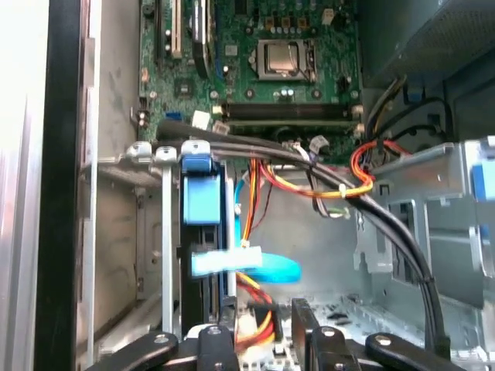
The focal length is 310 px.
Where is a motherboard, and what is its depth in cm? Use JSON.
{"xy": [264, 67], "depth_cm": 34.5}
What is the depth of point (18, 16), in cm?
36.5
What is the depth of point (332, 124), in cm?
31.2
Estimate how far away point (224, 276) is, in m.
0.195
